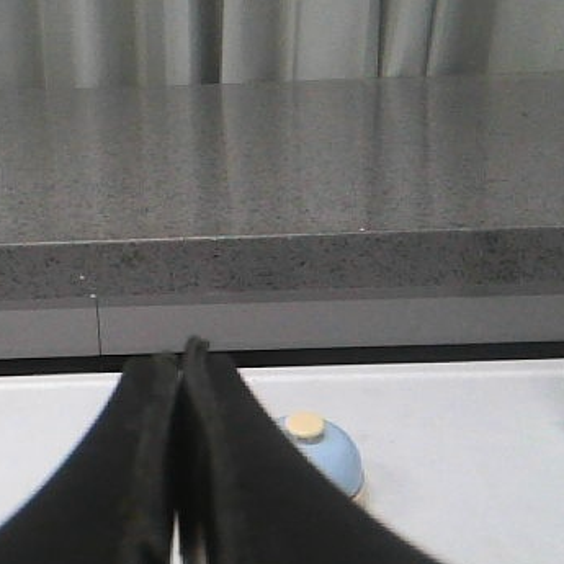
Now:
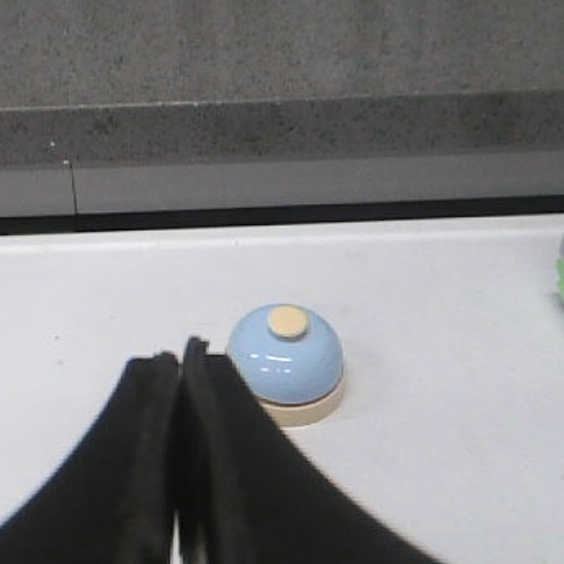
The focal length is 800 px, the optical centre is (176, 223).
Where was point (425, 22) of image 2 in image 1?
[422, 184]
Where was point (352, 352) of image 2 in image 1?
[372, 471]
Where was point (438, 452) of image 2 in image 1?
[465, 559]
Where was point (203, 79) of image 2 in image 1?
[221, 222]
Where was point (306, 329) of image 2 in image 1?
[323, 432]
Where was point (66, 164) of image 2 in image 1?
[93, 298]
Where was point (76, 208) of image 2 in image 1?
[100, 348]
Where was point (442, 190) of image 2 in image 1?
[451, 331]
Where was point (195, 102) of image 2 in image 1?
[214, 238]
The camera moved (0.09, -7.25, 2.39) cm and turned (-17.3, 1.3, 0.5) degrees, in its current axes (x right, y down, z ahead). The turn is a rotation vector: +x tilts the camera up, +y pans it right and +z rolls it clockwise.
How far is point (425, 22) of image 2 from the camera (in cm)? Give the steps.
In image 1: (422, 184)
Lens distortion: small
Without the rotation = (422, 184) rotated by (17.3, -1.3, -0.5) degrees = (416, -71)
Shift in y = -71 − 22 = -93 px
Pixels from centre = -71 − 223 = -294 px
Depth = (focal length × move down − pixels from centre × move ahead) ÷ shift = (800 × (-7.25) − (-294) × 2.39) ÷ (-93) = (-5800 − (-702.66)) ÷ (-93) = -5097.34 ÷ (-93) = 54.8 cm
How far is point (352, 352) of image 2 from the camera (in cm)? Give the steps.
In image 1: (372, 471)
Lens distortion: small
Without the rotation = (372, 471) rotated by (17.3, -1.3, -0.5) degrees = (346, 220)
Shift in y = 220 − 352 = -132 px
Pixels from centre = 220 − 223 = -3 px
Depth = (focal length × move down − pixels from centre × move ahead) ÷ shift = (800 × (-7.25) − (-3) × 2.39) ÷ (-132) = (-5800 − (-7.17)) ÷ (-132) = -5792.83 ÷ (-132) = 43.9 cm
